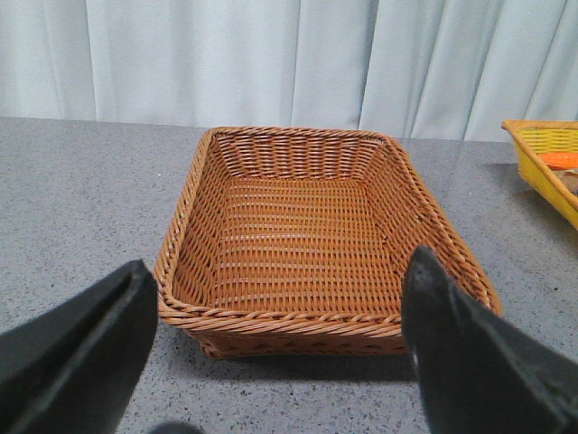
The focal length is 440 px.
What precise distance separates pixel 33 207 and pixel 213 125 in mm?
323

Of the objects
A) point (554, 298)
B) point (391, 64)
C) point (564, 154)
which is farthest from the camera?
point (391, 64)

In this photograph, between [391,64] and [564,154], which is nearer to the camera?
[564,154]

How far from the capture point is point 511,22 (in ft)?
2.223

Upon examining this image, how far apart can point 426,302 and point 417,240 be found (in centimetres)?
32.6

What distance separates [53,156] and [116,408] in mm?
596

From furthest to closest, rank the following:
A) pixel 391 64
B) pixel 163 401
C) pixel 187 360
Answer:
pixel 391 64 > pixel 187 360 > pixel 163 401

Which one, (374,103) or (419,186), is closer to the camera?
(419,186)

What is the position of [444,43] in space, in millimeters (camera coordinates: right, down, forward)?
(239, -236, 688)

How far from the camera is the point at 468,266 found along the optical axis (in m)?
0.343

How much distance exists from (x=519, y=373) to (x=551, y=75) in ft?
2.602

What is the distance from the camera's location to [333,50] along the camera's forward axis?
0.681 m

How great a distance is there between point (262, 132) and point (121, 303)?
480 mm

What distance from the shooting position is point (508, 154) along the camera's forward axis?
73.2 cm

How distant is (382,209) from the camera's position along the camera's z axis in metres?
0.492

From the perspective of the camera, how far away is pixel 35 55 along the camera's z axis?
0.668 meters

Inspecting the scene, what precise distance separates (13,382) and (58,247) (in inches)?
16.34

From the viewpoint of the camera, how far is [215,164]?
20.59 inches

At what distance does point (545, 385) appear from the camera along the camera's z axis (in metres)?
0.066

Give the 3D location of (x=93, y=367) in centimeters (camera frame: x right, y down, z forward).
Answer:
(-3.4, 3.0, 7.8)

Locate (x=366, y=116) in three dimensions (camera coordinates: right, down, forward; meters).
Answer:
(0.127, -0.134, 0.736)

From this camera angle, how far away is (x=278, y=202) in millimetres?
519

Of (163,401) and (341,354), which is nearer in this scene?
(163,401)
